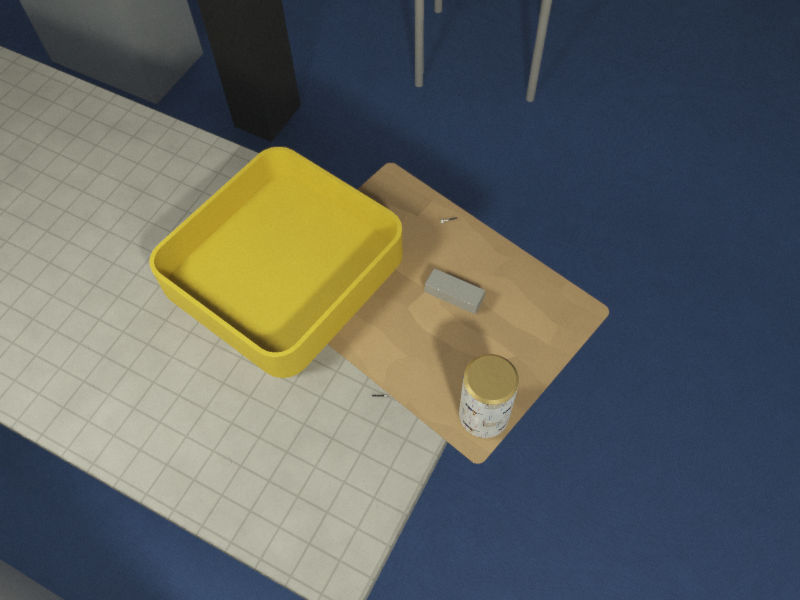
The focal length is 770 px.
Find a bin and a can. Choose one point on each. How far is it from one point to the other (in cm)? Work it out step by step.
Bin: pixel (279, 259), depth ~ 114.6 cm
Can: pixel (488, 395), depth ~ 90.2 cm
Difference across the image ~ 33.2 cm
Depth difference = 114.6 - 90.2 = 24.4 cm
Total distance = sqrt(difference across the image**2 + depth difference**2) = sqrt(33.2**2 + 24.4**2) = 41.2 cm
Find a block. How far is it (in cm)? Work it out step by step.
Position in the image: (454, 291)
Edge pixels: (427, 279), (481, 302)
Span in the image = sqrt((481 - 427)**2 + (302 - 279)**2) = 59 px
Real span ~ 8.4 cm
Depth = focal length * real span / span in the image = 770 * 8.4 / 59 = 109.6 cm
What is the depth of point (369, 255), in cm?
114.6
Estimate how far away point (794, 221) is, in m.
2.31
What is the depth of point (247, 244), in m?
1.16
